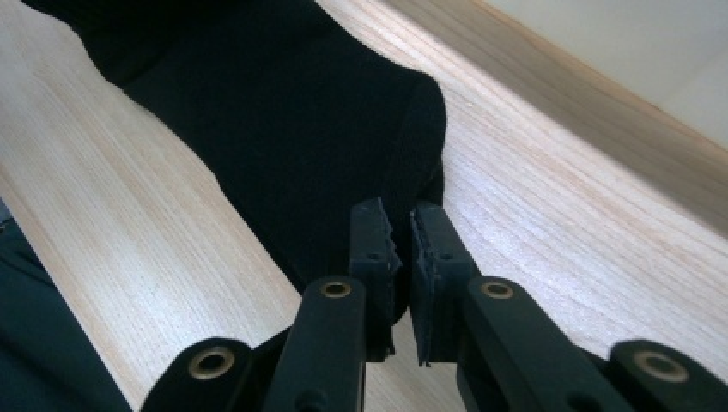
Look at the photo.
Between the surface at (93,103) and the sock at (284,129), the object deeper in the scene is the surface at (93,103).
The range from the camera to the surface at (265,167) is 146 millimeters.
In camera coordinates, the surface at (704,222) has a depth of 119 millimeters.
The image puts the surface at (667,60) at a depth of 108 millimeters.
